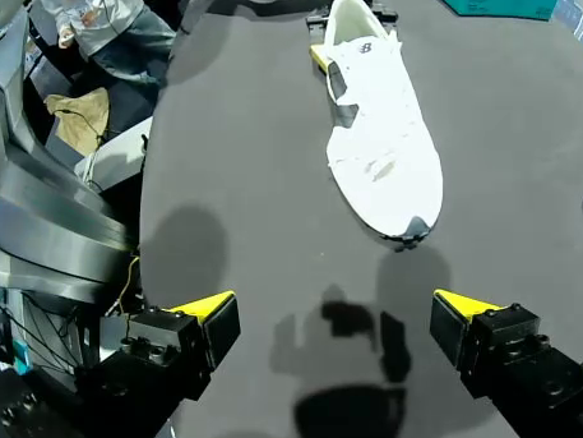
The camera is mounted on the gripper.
the surface at [454, 391] depth value = 19.6 centimeters
camera range to the surface at [463, 332] = 7.6 centimeters
the surface at [109, 240] camera depth = 58.1 centimeters
